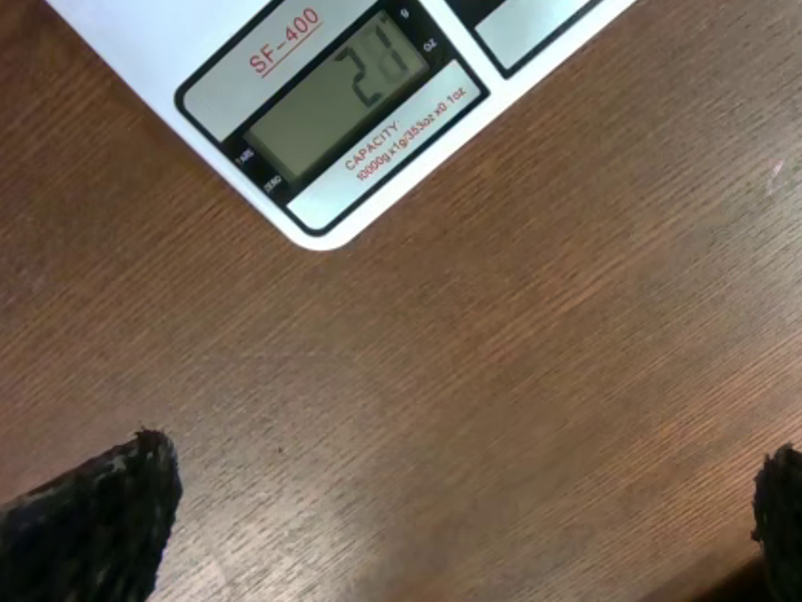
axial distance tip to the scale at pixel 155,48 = 3.8 inches
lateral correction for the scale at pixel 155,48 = left
